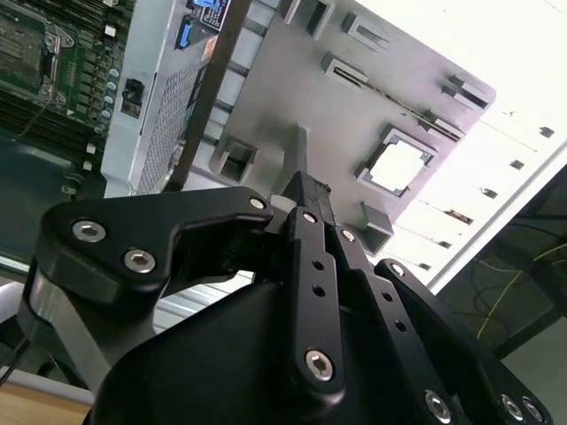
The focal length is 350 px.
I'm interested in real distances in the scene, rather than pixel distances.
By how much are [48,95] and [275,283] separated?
34.6 centimetres

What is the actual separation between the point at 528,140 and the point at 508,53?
0.10 meters

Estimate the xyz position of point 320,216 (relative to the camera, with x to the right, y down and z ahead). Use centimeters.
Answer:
(1.4, 0.2, 13.0)

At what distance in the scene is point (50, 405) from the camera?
2.871 ft

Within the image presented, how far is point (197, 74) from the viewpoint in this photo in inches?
11.00

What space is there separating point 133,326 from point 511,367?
2170 mm

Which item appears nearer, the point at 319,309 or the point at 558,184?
the point at 319,309

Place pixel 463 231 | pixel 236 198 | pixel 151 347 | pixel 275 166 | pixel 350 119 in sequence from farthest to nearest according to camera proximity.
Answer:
pixel 463 231 > pixel 275 166 > pixel 350 119 > pixel 236 198 > pixel 151 347

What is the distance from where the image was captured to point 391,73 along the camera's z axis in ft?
1.05

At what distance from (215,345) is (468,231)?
42.3 centimetres

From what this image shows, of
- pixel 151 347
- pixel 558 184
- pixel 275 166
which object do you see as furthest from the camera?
pixel 558 184

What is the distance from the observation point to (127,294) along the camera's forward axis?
6.7 centimetres

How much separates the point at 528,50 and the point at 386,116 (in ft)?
0.44

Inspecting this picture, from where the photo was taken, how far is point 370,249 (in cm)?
39.0

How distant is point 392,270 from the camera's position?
119 mm

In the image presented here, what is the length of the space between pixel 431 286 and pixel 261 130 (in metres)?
0.31

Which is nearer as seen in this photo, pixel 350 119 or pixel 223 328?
pixel 223 328

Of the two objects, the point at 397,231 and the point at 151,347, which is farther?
the point at 397,231

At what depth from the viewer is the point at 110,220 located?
0.08m

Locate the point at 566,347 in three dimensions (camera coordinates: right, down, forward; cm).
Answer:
(125.0, 60.5, 152.6)

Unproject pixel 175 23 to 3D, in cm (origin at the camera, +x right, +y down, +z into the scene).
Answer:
(-5.1, -9.0, 16.8)

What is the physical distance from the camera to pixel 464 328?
10.4 cm

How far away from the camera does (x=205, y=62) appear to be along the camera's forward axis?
295mm
